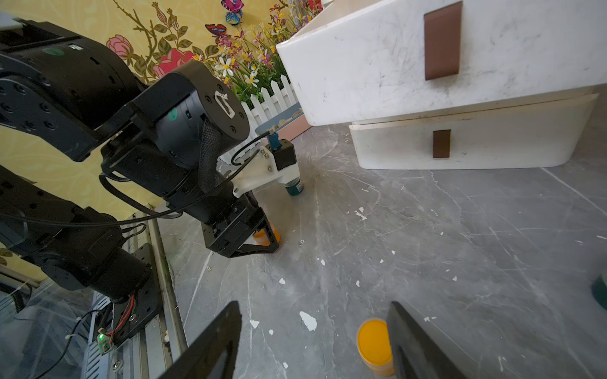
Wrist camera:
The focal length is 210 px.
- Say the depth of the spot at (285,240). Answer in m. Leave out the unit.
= 0.329
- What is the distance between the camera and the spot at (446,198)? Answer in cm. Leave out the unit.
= 28.9
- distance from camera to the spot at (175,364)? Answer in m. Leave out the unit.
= 0.061
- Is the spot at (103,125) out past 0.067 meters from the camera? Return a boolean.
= true
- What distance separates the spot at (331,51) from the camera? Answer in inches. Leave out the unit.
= 6.9
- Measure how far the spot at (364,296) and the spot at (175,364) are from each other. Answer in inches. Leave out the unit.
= 8.3
